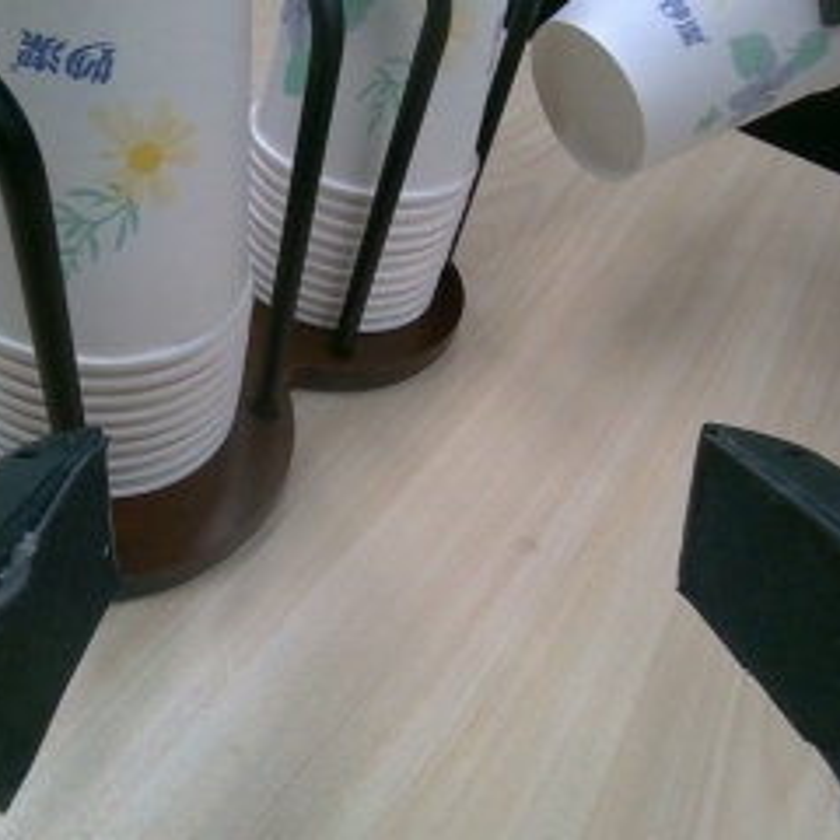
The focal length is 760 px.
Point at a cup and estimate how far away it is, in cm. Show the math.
Position in the image: (656, 71)
Edge pixels: (537, 89), (827, 89)
Size in the image = 827 - 537 = 290 px
True size: about 8.5 cm
Depth = focal length * true size / size in the image = 760 * 8.5 / 290 = 22.3 cm
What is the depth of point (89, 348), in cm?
15.2
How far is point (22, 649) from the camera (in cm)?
7.4
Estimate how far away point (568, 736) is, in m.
0.180
